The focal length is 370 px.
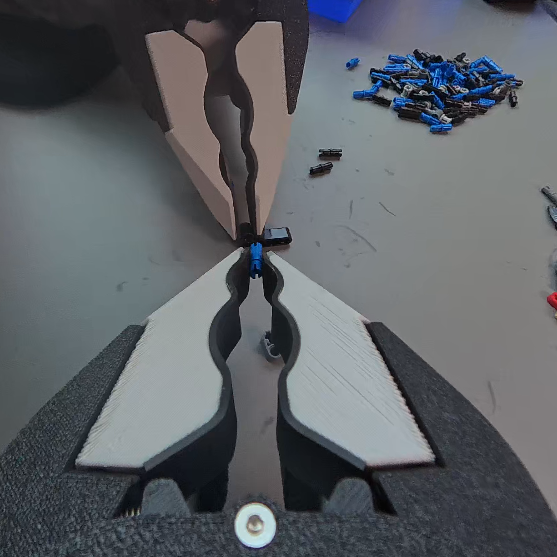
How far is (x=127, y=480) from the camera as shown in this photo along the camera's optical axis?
0.192 ft

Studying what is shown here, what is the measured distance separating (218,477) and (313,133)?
23.5 cm

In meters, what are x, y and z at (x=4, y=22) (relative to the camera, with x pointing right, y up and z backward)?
(-0.205, 0.190, -0.270)

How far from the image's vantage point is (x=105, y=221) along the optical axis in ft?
0.691

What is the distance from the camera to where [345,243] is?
22.7 centimetres

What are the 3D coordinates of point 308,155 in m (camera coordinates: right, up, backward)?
(0.021, 0.086, -0.264)

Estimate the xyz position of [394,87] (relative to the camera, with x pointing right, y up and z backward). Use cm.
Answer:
(9.7, 16.0, -31.9)

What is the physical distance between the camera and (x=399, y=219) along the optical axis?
0.244m

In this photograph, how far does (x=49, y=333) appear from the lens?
0.172m

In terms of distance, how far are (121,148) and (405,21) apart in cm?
32.5

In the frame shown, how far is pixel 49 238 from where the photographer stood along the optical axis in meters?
0.199

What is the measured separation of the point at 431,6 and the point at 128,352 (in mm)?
491

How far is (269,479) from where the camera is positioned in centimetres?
15.3

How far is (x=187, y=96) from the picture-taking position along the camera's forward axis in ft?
0.577

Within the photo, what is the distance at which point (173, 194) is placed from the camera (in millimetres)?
228
